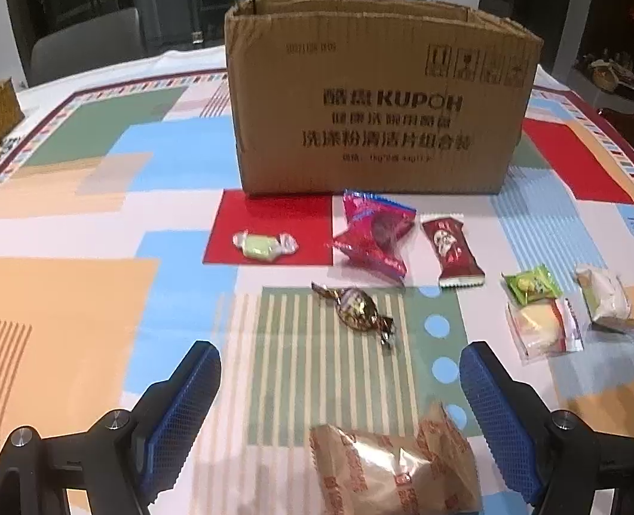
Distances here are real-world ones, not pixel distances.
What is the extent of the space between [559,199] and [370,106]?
0.718 ft

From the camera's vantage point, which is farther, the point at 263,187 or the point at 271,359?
the point at 263,187

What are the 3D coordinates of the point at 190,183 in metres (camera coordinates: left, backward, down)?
(0.118, -0.325, -0.068)

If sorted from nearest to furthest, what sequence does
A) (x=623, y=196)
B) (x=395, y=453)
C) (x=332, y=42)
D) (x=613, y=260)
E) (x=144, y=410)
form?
(x=144, y=410), (x=395, y=453), (x=332, y=42), (x=613, y=260), (x=623, y=196)

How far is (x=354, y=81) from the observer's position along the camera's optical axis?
22.8 centimetres

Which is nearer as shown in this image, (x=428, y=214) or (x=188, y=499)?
(x=188, y=499)

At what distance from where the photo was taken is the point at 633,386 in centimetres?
17.5

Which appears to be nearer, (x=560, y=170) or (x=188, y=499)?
(x=188, y=499)

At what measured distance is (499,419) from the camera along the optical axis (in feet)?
0.260

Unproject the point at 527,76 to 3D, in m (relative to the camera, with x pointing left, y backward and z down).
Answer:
(-0.155, -0.216, -0.135)

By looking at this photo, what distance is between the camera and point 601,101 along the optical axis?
157.3 cm

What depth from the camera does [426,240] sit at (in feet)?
0.893

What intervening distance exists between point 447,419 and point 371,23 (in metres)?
0.233

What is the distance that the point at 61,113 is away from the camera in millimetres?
495

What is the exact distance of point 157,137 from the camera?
392 mm

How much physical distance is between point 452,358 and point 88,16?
2014mm

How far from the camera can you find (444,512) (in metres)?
0.129

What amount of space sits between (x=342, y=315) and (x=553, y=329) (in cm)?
14.0

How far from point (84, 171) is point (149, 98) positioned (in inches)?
7.56

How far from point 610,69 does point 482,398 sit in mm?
2511

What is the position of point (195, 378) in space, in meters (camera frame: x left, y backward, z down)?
(0.034, -0.095, 0.034)

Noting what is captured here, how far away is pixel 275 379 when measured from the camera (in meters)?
0.203

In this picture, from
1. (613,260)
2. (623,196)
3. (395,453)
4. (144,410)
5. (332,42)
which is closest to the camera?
(144,410)
